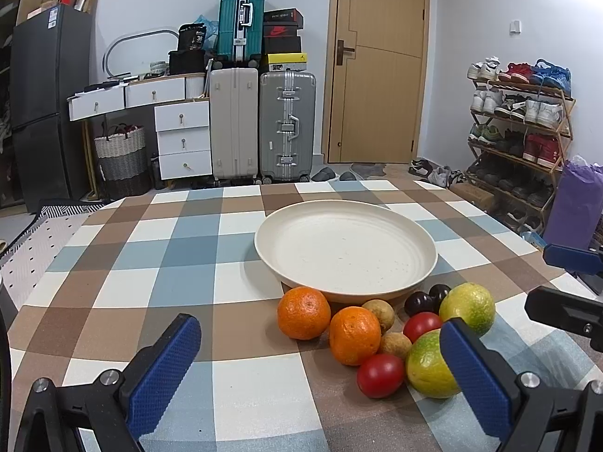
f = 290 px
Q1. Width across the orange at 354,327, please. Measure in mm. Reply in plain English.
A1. It measures about 35 millimetres.

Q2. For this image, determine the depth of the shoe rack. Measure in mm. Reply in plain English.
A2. It's roughly 1082 millimetres from the lens.

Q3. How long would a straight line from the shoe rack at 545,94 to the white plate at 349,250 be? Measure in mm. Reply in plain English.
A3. 1657 millimetres or so.

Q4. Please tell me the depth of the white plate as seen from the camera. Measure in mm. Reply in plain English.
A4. Roughly 326 millimetres.

